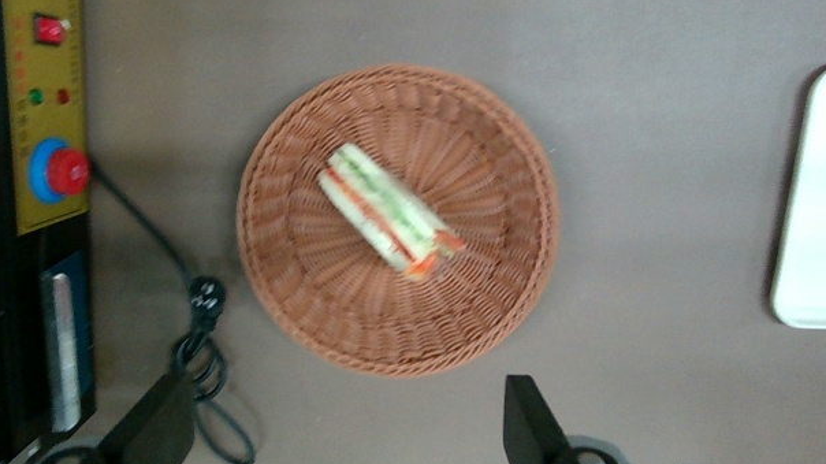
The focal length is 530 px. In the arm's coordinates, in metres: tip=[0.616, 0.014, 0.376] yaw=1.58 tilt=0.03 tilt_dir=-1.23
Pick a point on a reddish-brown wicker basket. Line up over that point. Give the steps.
Reddish-brown wicker basket: at (430, 123)
Going straight down, the gripper lands at: (384, 217)
Offset right in the image ≈ 0.042 m
Offset up in the image ≈ 0.075 m
Image right, in the arm's axes = (cos(yaw), sin(yaw)) = (cos(1.58), sin(1.58)) = (-0.009, 1.000)
Image up, in the arm's axes = (-sin(yaw), cos(yaw)) = (-1.000, -0.009)
Move = offset right · image right + offset up · image up = 0.042 · (-0.009, 1.000) + 0.075 · (-1.000, -0.009) = (-0.075, 0.041) m
New position = tip + move = (0.616, 0.014) + (-0.075, 0.041) = (0.541, 0.055) m
Length of the move = √((-0.075)² + 0.041²) = 0.085 m
Lined up before the move (within 0.02 m)? 0.085 ≥ 0.02, so no
